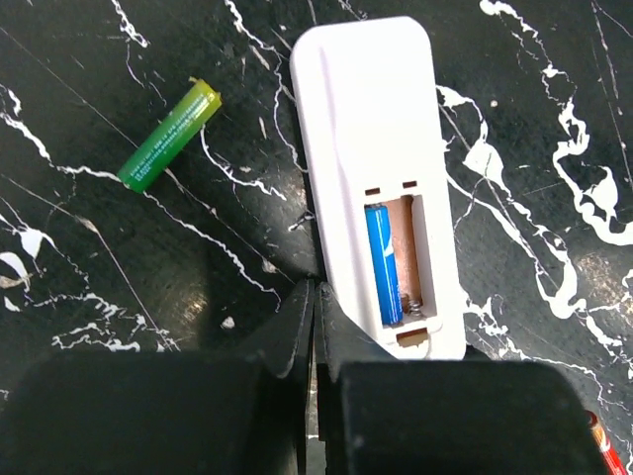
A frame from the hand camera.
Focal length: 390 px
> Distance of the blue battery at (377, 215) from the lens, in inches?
5 in
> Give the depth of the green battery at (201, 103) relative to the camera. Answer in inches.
5 in
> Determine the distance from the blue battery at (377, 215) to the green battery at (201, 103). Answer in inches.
3 in
